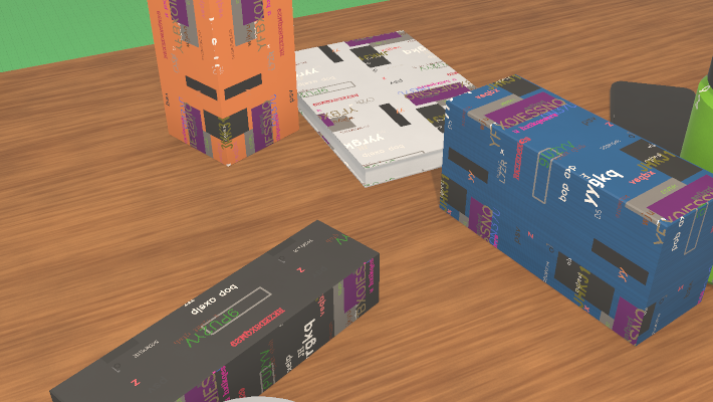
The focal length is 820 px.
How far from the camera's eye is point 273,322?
0.414 meters

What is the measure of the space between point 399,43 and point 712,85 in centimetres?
34.6

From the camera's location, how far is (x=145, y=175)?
23.49 inches

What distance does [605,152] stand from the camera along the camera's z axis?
459mm

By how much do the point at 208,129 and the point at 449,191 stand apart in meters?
0.185

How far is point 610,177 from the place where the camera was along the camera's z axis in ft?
1.435

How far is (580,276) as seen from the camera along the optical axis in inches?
18.34

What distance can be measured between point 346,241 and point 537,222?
0.374 ft

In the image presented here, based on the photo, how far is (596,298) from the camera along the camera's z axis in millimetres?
462

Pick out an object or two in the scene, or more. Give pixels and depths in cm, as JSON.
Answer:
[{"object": "box", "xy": [219, 345], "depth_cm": 40.1}, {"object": "book", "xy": [379, 104], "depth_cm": 65.0}]

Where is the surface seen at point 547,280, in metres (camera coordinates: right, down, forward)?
(0.116, 0.048, 0.491)

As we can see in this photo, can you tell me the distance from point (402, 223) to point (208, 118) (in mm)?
164

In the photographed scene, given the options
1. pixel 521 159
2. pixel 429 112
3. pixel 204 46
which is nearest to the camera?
pixel 521 159

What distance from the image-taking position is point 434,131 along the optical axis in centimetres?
61.4

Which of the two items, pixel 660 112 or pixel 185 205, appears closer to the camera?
pixel 185 205

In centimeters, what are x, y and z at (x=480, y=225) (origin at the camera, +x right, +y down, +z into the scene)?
(8.1, 1.6, 52.8)

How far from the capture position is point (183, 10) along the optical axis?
0.556 meters
